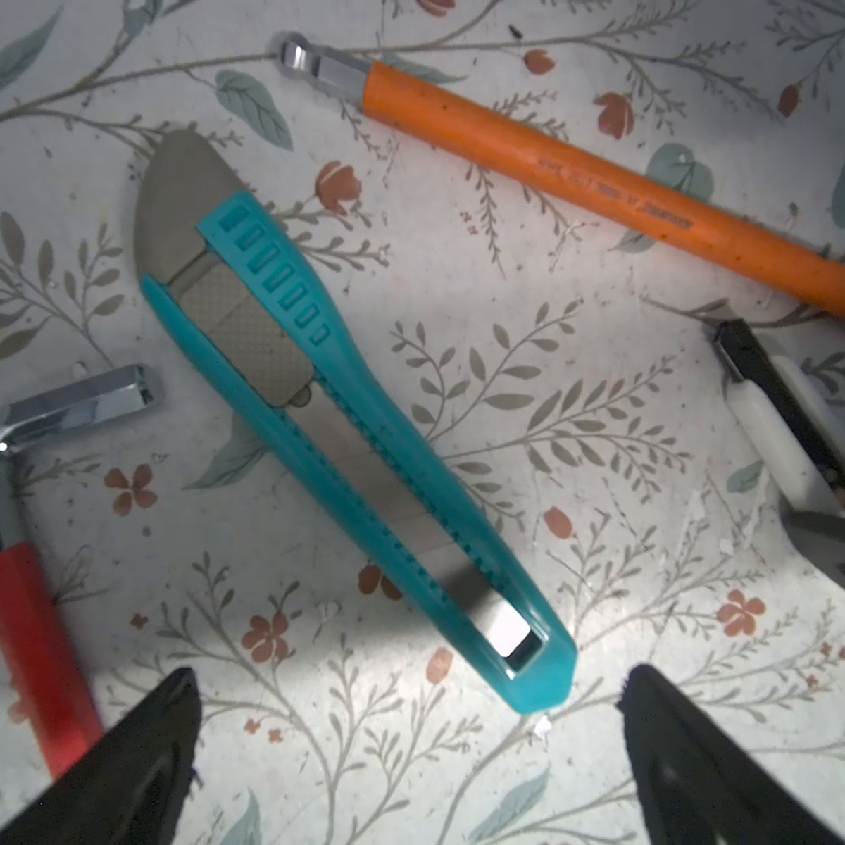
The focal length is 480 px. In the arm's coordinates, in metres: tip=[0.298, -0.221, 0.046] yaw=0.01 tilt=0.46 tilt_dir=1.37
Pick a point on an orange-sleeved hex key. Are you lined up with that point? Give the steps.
Orange-sleeved hex key: at (393, 98)
Going straight down, the gripper lands at: (393, 620)
Offset right in the picture ≈ -0.001 m
Offset up in the picture ≈ 0.123 m
Picture right, in the arm's axes = (cos(yaw), sin(yaw)) = (cos(0.01), sin(0.01)) = (1.000, 0.010)
Picture up, in the arm's axes = (-sin(yaw), cos(yaw)) = (-0.010, 1.000)
Move = offset right × picture right + offset up × picture up = -0.001 × (1.000, 0.010) + 0.123 × (-0.010, 1.000) = (-0.002, 0.123) m
New position = tip + move = (0.298, -0.221) + (-0.002, 0.123) = (0.296, -0.098) m
Length of the move = √((-0.002)² + 0.123²) = 0.123 m
Lined up (within 0.02 m)? 0.123 ≥ 0.02, so no
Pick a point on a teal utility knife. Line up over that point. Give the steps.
Teal utility knife: at (234, 291)
Going straight down, the gripper lands at: (393, 620)
Offset right in the picture ≈ -0.036 m
Offset up in the picture ≈ 0.078 m
Picture right, in the arm's axes = (cos(yaw), sin(yaw)) = (cos(0.01), sin(0.01)) = (1.000, 0.010)
Picture up, in the arm's axes = (-sin(yaw), cos(yaw)) = (-0.010, 1.000)
Move = offset right × picture right + offset up × picture up = -0.036 × (1.000, 0.010) + 0.078 × (-0.010, 1.000) = (-0.037, 0.078) m
New position = tip + move = (0.298, -0.221) + (-0.037, 0.078) = (0.261, -0.143) m
Length of the move = √((-0.037)² + 0.078²) = 0.086 m
Lined up to begin with (within 0.02 m)? 0.086 ≥ 0.02, so no
